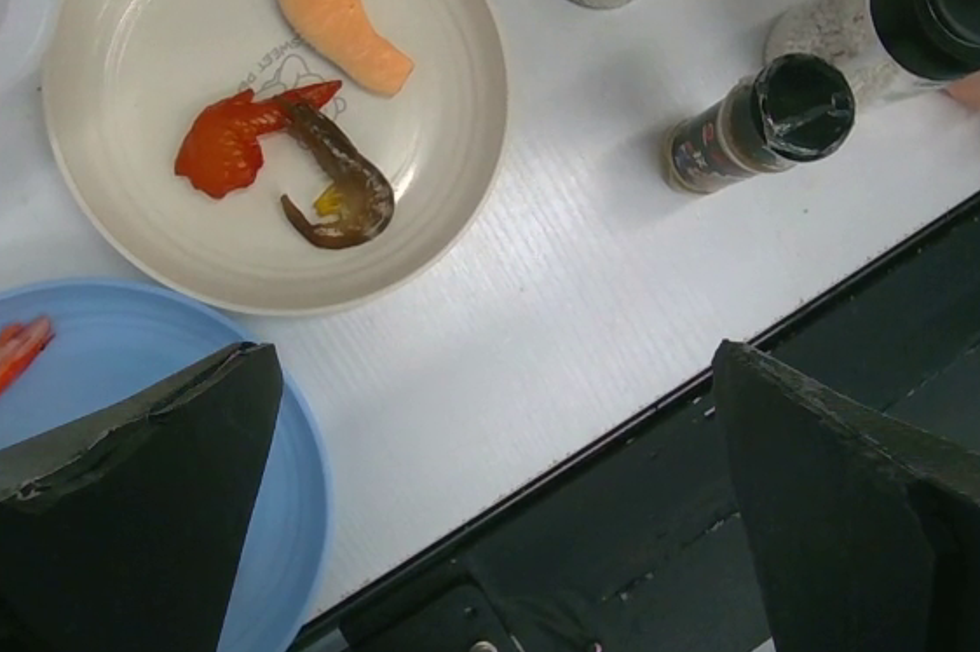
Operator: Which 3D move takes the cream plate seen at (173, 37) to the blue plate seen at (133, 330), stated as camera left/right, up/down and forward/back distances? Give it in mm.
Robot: 15 mm left, then 132 mm down, then 6 mm back
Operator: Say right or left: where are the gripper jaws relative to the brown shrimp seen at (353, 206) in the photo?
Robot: right
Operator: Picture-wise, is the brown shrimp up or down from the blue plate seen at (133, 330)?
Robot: up
